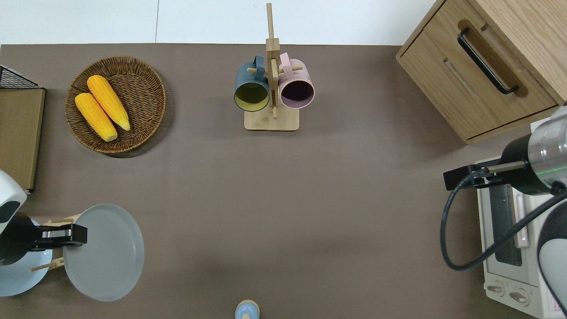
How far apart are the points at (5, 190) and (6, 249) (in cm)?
8.6
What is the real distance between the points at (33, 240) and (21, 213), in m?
0.043
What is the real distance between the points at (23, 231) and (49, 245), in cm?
6.6
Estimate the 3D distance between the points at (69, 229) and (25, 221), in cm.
5.7
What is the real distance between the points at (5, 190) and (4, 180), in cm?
1.7
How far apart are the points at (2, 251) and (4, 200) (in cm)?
7.9
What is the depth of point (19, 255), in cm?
42.3
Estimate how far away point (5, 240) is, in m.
0.397
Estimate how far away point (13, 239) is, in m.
0.407
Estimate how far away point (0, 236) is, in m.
0.397
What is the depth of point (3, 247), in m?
0.395
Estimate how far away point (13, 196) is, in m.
0.374
